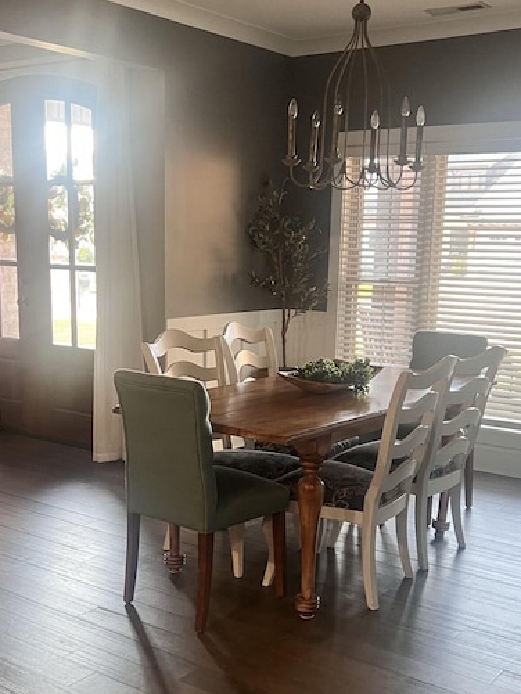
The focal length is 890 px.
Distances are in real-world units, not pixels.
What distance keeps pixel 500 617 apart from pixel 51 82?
4519mm

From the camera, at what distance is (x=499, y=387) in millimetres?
5749

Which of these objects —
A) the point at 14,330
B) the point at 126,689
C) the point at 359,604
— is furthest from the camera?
the point at 14,330

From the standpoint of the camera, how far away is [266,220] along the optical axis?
6.15 m

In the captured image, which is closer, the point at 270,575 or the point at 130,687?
the point at 130,687

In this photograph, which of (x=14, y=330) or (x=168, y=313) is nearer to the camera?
(x=168, y=313)

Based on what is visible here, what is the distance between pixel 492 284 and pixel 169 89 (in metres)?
2.33

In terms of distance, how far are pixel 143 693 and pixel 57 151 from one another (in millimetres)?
4251

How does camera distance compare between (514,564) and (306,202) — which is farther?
(306,202)

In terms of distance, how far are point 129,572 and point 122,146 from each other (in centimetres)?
295

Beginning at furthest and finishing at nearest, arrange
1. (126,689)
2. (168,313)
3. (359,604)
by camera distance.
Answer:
1. (168,313)
2. (359,604)
3. (126,689)

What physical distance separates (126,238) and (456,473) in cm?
257

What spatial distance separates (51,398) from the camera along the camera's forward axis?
6.47 metres

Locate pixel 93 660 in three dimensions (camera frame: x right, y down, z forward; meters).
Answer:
(-0.60, 1.13, 3.13)

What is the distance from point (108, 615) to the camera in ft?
11.5

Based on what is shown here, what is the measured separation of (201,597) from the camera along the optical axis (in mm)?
3372

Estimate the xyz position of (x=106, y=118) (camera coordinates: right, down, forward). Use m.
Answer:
(-0.95, -1.39, 5.62)

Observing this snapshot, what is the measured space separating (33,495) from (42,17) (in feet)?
8.46

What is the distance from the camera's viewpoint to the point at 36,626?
340 cm

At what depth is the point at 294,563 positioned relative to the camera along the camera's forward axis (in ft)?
13.5

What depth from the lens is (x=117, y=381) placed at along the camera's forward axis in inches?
135

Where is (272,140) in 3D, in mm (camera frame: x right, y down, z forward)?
(81, -1423, 6365)

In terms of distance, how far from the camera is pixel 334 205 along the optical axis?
6323 mm
